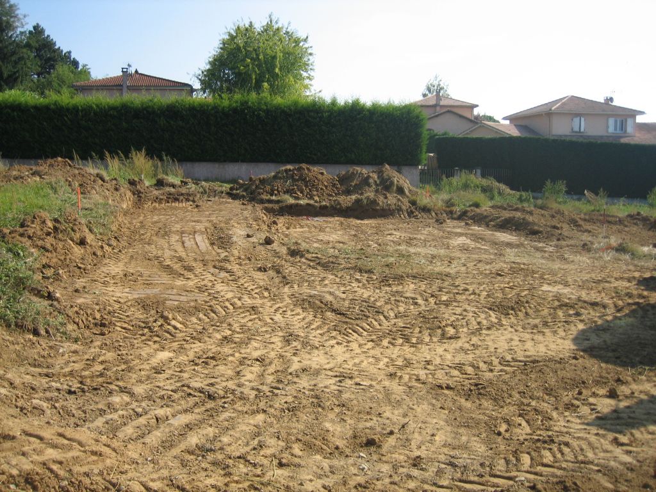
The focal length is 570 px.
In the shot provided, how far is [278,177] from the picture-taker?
19.5 m

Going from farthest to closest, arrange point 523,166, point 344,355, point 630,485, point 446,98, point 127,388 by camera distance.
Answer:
point 446,98
point 523,166
point 344,355
point 127,388
point 630,485

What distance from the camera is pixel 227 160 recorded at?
2484 centimetres

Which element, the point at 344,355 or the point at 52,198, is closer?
the point at 344,355

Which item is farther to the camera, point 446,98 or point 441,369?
point 446,98

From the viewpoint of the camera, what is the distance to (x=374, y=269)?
1005 cm

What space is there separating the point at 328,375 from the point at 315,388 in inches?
14.9

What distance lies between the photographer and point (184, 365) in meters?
5.73

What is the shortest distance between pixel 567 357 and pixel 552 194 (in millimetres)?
17607

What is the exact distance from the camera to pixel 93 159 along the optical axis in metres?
23.8

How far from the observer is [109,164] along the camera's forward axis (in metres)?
21.0

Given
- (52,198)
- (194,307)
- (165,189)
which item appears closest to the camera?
(194,307)

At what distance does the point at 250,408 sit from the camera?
478 centimetres

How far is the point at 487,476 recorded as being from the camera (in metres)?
3.80

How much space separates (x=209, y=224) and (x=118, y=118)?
1241cm

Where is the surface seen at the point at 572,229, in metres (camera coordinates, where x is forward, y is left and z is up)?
(15.66, -6.74, 0.47)

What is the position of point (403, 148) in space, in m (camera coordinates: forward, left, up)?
(26.06, -3.45, 4.45)

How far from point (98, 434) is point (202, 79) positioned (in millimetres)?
36318

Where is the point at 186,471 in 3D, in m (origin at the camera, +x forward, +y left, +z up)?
(3.75, 0.94, -1.49)

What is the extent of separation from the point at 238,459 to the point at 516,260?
8.82m

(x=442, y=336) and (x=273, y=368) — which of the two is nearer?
(x=273, y=368)

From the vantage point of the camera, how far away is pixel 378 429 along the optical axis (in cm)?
452

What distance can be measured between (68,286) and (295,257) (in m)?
4.35
